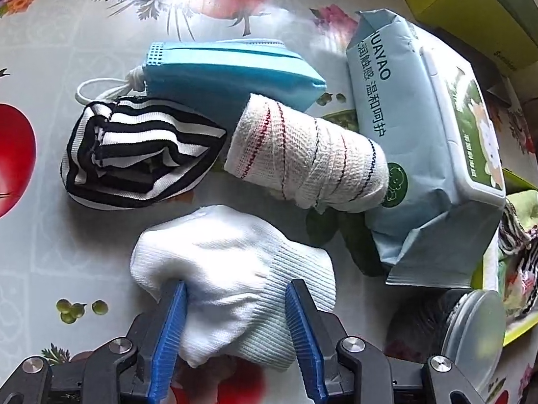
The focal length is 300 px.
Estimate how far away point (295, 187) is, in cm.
12.8
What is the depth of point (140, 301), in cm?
13.3
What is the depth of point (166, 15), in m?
0.157
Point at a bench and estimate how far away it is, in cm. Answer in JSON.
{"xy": [5, 275], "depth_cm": 11.6}
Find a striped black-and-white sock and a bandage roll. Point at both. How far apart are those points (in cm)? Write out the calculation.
Striped black-and-white sock: at (138, 157), depth ≈ 11.7 cm
Bandage roll: at (309, 162), depth ≈ 12.1 cm
Difference across the image ≈ 7.0 cm
Depth difference = 12.1 − 11.7 = 0.4 cm
Distance = √(difference across the image² + depth difference²) = √(7.0² + 0.4²) = 7.0 cm
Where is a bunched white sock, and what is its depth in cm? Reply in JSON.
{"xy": [231, 265], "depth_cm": 12.0}
